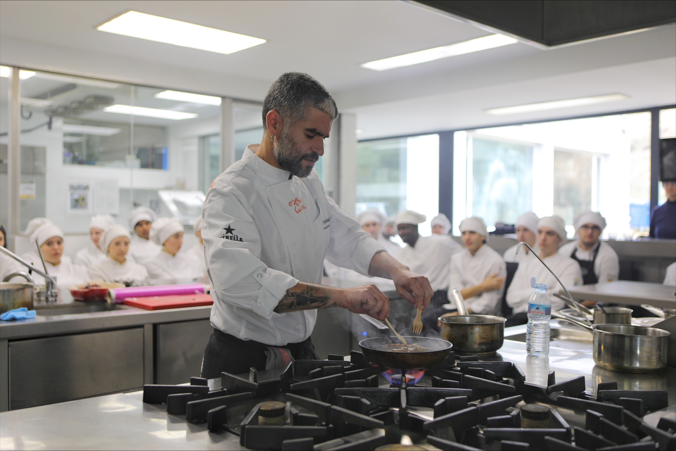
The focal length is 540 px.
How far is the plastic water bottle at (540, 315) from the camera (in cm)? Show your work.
Endpoints: (540, 283), (537, 356)
Actual size ≈ 22.1 cm
Size in pixels = √((540 − 537)² + (356 − 283)²) = 73 px
Depth = focal length × actual size ÷ size in pixels = 540 × 22.1 ÷ 73 = 163.5 cm
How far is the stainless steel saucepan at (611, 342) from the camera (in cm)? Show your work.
Endpoints: (552, 316), (671, 333)
Actual size ≈ 30.6 cm
Size in pixels = √((671 − 552)² + (333 − 316)²) = 120 px
Depth = focal length × actual size ÷ size in pixels = 540 × 30.6 ÷ 120 = 137.7 cm
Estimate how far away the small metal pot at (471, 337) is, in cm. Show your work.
Endpoints: (440, 334), (503, 334)
Actual size ≈ 17.7 cm
Size in pixels = 503 − 440 = 63 px
Depth = focal length × actual size ÷ size in pixels = 540 × 17.7 ÷ 63 = 151.7 cm
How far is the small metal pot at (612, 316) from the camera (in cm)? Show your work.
Endpoints: (593, 315), (631, 315)
Actual size ≈ 12.9 cm
Size in pixels = 631 − 593 = 38 px
Depth = focal length × actual size ÷ size in pixels = 540 × 12.9 ÷ 38 = 183.3 cm
